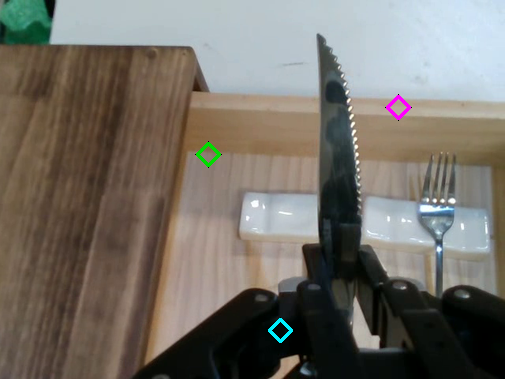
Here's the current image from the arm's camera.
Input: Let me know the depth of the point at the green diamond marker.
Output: About 0.491 m.
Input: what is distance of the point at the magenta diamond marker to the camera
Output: About 0.380 m.
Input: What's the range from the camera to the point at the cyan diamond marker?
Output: About 0.130 m.
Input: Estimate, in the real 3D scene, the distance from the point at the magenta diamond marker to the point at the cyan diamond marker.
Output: About 0.291 m.
